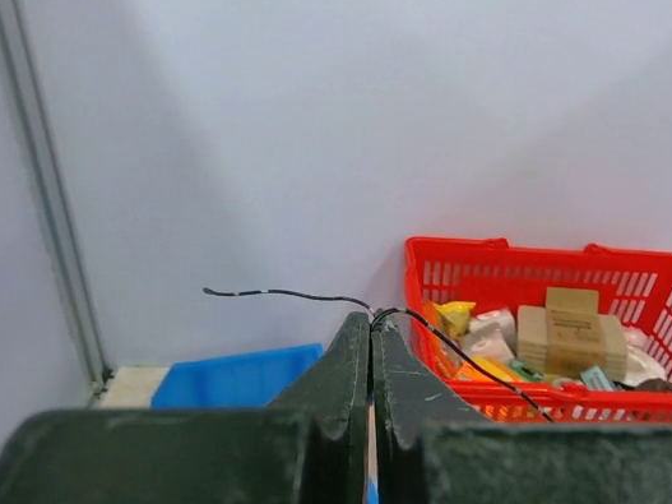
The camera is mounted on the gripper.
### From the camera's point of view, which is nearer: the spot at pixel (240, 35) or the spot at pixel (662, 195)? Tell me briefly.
The spot at pixel (240, 35), by the look of it.

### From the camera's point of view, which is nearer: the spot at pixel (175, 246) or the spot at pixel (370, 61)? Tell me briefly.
The spot at pixel (370, 61), by the look of it.

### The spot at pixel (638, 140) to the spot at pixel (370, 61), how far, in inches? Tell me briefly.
16 inches or so.

